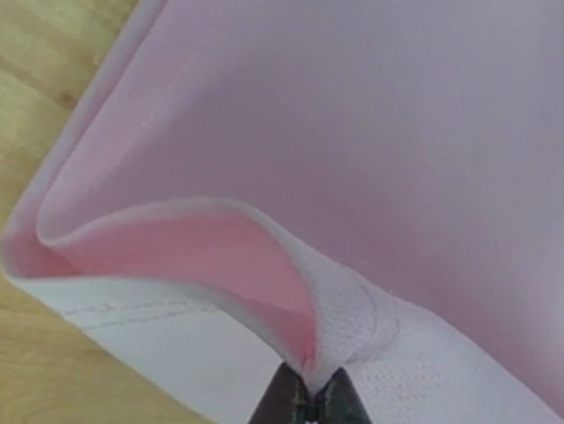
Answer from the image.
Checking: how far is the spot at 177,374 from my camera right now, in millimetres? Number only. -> 250
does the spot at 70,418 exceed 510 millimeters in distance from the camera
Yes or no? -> no
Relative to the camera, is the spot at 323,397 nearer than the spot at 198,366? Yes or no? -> yes
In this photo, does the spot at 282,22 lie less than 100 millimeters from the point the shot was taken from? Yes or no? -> no
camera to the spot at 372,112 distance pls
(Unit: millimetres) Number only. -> 240
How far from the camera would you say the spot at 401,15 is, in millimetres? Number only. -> 233
